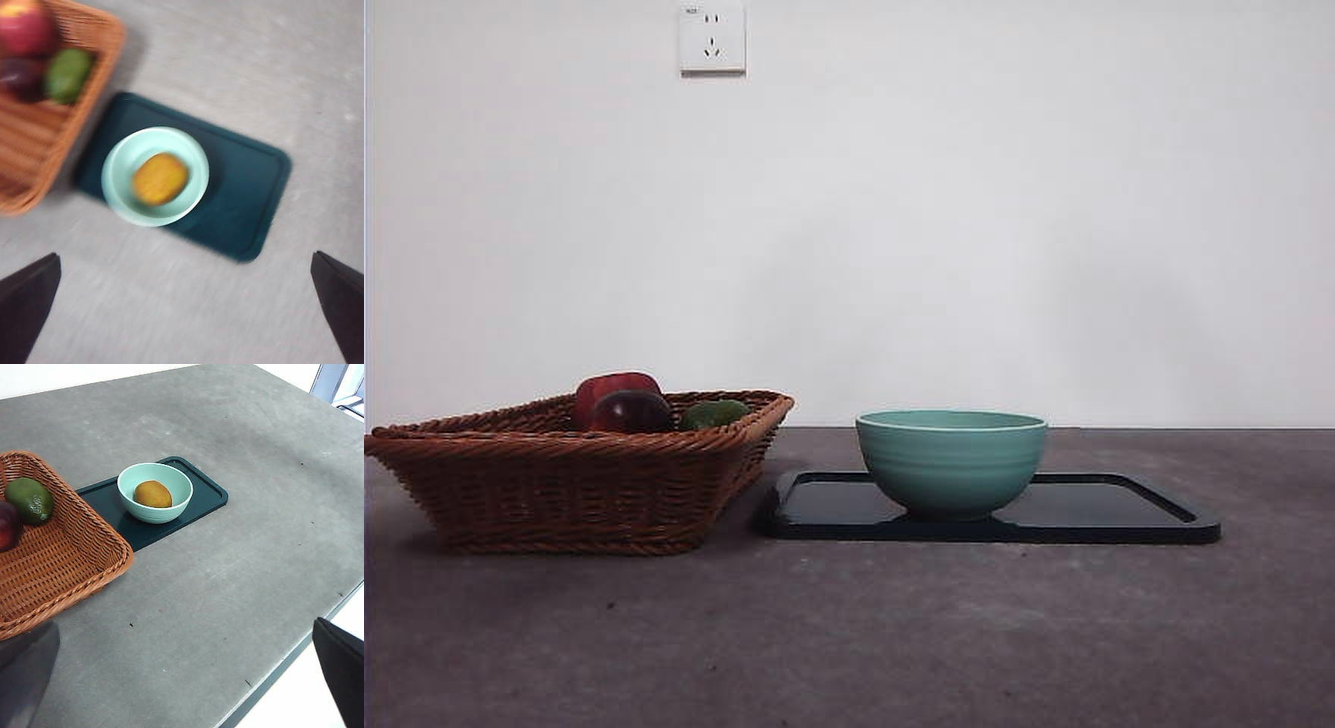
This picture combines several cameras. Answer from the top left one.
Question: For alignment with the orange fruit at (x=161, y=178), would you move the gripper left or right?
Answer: left

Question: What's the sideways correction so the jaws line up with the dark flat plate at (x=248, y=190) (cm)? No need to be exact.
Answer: 8 cm right

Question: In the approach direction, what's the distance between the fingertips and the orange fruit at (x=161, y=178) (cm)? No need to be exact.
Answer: approx. 28 cm

